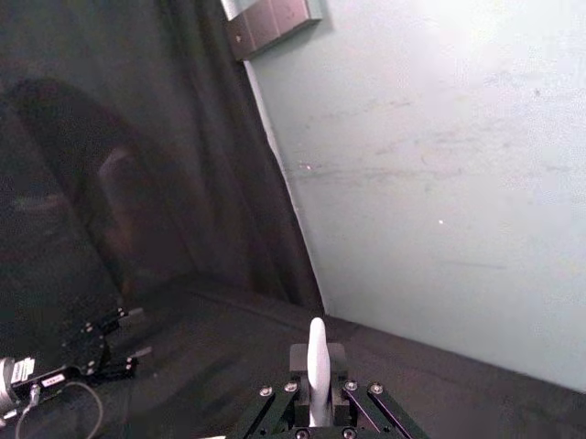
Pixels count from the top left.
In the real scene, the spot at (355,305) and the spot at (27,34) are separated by 99 centimetres, point to point.
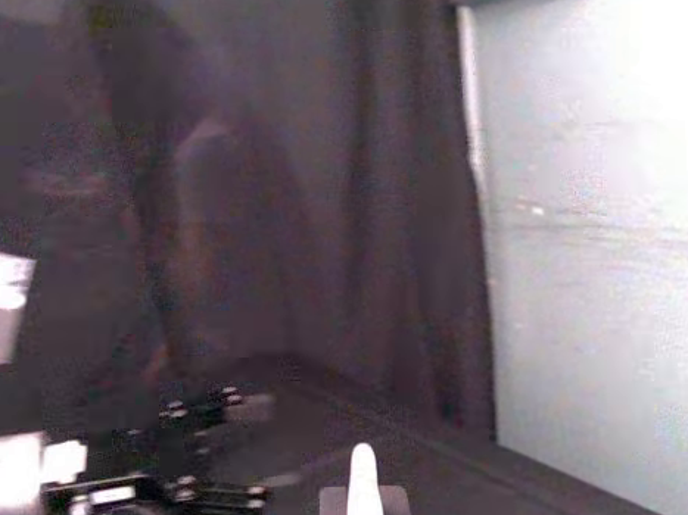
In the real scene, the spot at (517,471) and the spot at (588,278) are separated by 37 centimetres, point to point.
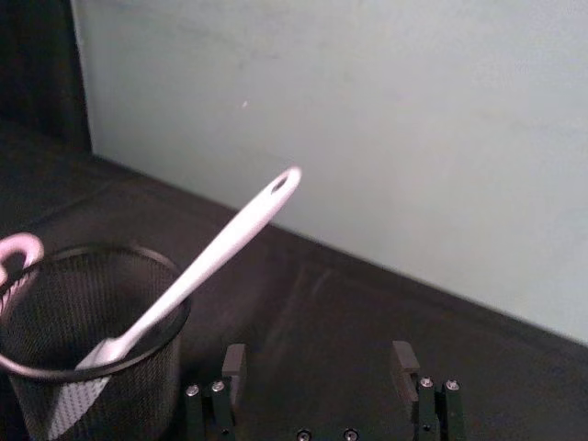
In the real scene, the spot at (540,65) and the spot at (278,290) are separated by 51 centimetres, point to point.
